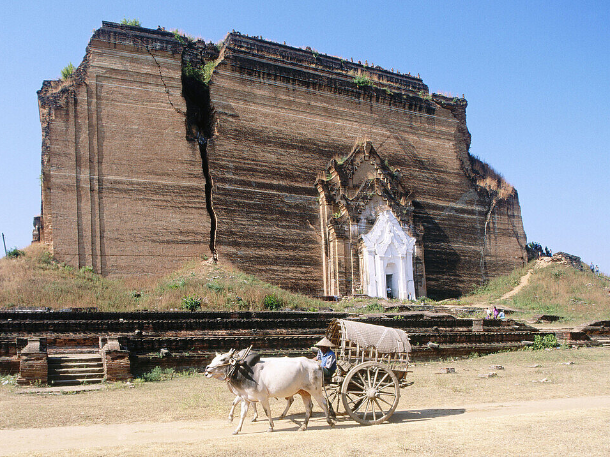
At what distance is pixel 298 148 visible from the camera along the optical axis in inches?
1099

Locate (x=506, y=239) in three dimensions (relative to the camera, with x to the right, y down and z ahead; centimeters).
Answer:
(1173, 65, 3387)

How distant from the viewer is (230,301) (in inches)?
782

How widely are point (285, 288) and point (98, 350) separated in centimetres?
1360

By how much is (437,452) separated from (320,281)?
20.9m

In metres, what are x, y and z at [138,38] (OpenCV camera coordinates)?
(-7.22, -8.23, 24.81)

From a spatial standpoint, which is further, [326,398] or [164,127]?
[164,127]

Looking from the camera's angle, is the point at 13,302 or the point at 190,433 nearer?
the point at 190,433

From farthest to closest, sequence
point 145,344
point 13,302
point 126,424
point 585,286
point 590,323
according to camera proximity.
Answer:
point 585,286 → point 590,323 → point 13,302 → point 145,344 → point 126,424

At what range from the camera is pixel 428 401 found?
9717 millimetres

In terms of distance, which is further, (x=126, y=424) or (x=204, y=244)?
(x=204, y=244)

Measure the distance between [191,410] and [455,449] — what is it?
4.20 m

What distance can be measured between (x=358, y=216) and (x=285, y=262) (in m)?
4.33

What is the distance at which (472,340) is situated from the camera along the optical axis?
56.0ft

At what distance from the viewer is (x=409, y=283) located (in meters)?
28.3

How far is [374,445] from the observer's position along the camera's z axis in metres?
6.13

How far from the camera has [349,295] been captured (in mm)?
26328

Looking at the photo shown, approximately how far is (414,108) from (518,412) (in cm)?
2647

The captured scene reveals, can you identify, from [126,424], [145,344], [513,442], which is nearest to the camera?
[513,442]

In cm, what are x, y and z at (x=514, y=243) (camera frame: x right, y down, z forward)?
(1232, 88, 3417)

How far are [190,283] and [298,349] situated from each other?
7.77 metres

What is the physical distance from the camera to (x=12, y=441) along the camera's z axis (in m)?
6.62

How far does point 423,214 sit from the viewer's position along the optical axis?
1223 inches
